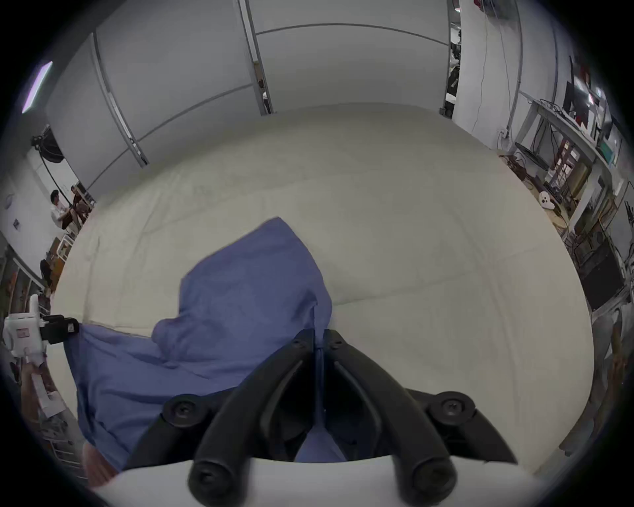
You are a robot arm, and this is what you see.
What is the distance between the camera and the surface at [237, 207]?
28.3 cm from the camera.
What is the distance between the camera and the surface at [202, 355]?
15.8 cm from the camera.
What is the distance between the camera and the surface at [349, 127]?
41.6 cm from the camera.
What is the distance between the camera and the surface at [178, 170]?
43.2 cm from the camera.
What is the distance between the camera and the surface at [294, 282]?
19.1 cm from the camera.
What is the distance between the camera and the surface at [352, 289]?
19.1 cm from the camera.
